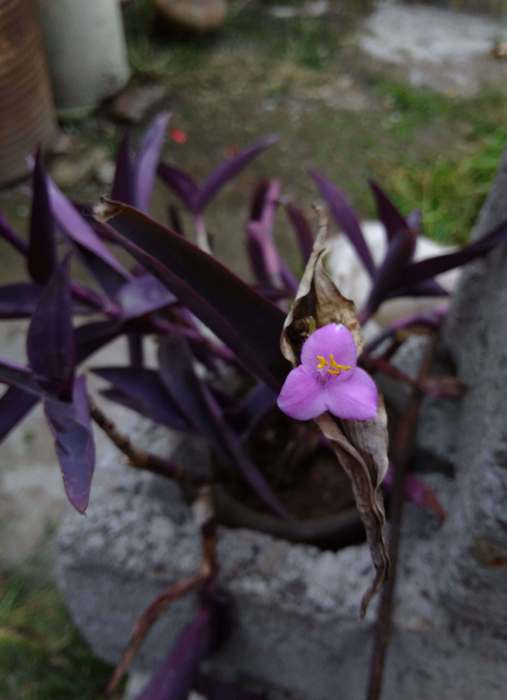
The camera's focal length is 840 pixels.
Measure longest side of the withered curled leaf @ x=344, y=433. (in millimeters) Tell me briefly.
Judging from the image, the withered curled leaf @ x=344, y=433 is about 92 millimetres long.
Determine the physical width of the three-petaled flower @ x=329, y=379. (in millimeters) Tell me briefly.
The real-world width of the three-petaled flower @ x=329, y=379 is close to 21 millimetres.
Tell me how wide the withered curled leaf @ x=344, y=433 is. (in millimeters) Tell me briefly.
To grasp the withered curled leaf @ x=344, y=433, the gripper must open about 17 millimetres.
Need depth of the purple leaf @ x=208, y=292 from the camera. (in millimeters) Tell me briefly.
The depth of the purple leaf @ x=208, y=292 is 239 millimetres.
